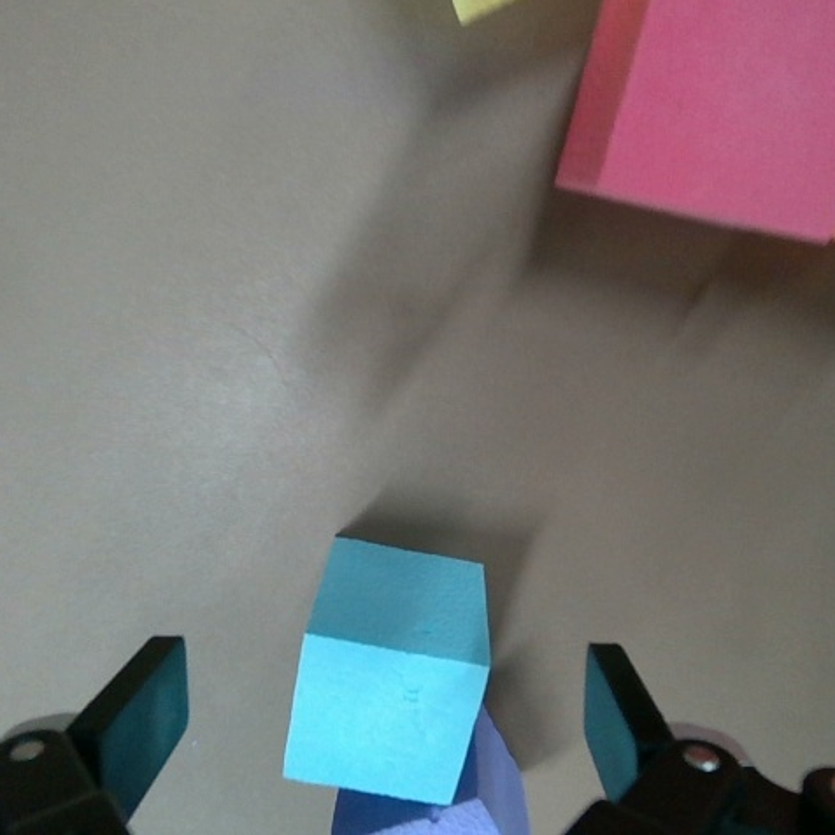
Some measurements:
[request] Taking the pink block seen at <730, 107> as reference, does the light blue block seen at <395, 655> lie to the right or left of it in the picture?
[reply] Left
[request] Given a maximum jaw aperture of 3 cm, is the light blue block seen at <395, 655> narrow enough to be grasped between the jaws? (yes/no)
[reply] No
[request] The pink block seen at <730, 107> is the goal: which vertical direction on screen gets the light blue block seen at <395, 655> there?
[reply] Up
